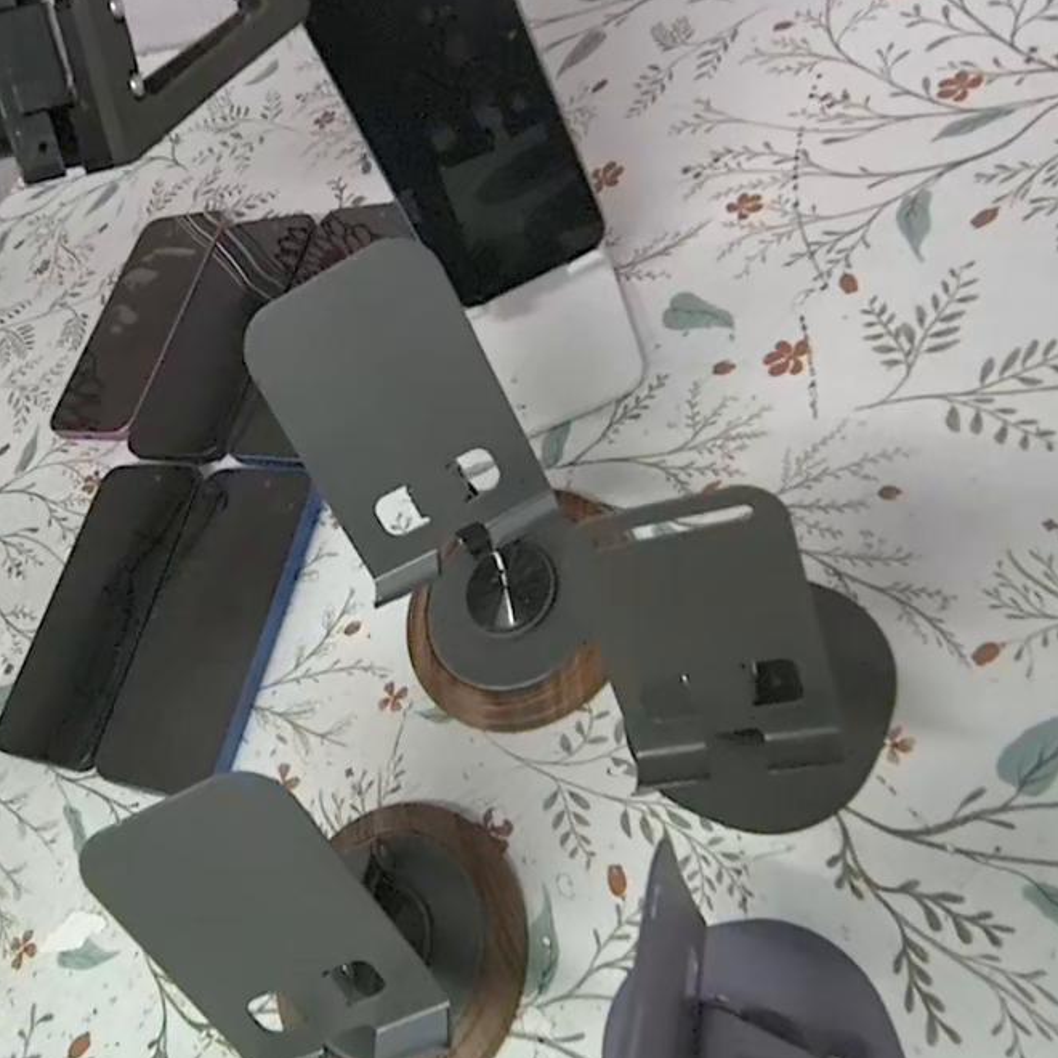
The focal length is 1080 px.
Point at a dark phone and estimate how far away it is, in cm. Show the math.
Location: (422, 37)
Edge pixels: (361, 131), (535, 56)
Size in the image = √((535 − 361)² + (131 − 56)²) = 189 px
Real size ≈ 6.8 cm
Depth = focal length × real size / size in the image = 1080 × 6.8 / 189 = 38.9 cm
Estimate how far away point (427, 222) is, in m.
0.430
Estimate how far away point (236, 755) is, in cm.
44.5
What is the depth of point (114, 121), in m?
0.324
